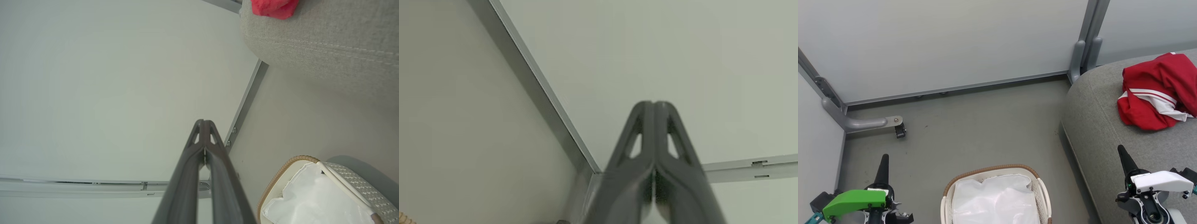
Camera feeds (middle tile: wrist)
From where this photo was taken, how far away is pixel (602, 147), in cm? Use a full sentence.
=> In this image, the depth of pixel (602, 147) is roughly 86.7 cm.
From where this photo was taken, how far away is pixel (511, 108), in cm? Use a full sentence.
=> In this image, the depth of pixel (511, 108) is roughly 79.2 cm.
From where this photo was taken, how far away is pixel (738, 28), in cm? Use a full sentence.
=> In this image, the depth of pixel (738, 28) is roughly 58.6 cm.
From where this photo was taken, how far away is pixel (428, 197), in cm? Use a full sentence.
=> In this image, the depth of pixel (428, 197) is roughly 58.7 cm.
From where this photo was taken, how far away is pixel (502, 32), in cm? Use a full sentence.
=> In this image, the depth of pixel (502, 32) is roughly 79.6 cm.
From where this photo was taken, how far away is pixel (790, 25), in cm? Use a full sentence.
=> In this image, the depth of pixel (790, 25) is roughly 55.9 cm.
